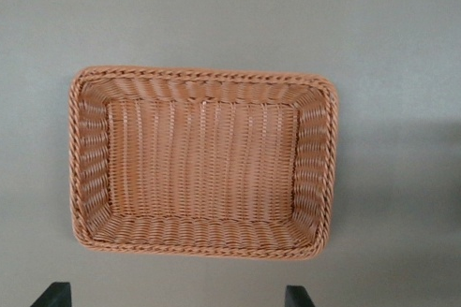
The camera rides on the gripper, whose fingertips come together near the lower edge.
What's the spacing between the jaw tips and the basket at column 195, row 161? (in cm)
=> 37.7 cm
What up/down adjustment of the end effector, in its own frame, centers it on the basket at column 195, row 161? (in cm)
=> up 3.9 cm
